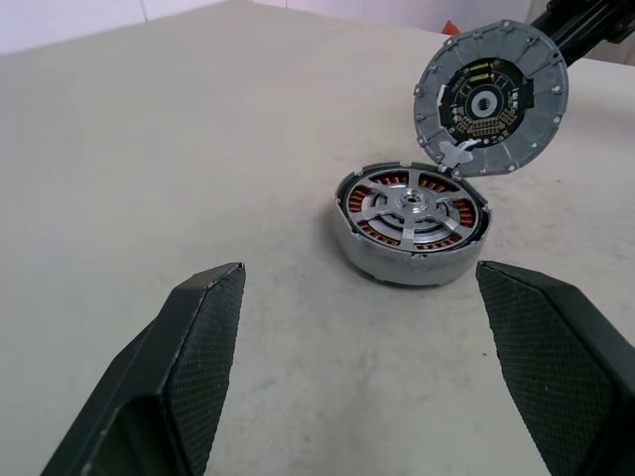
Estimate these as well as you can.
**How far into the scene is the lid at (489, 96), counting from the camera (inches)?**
The depth is 8.2 inches.

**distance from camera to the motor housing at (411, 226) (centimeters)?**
Close to 21.0 centimeters.

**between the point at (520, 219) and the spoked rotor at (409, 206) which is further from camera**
The point at (520, 219) is farther.

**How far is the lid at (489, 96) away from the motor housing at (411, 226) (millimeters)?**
82 millimeters or so.

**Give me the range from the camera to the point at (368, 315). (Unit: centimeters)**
Depth: 19.8 centimeters.

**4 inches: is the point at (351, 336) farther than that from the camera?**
yes

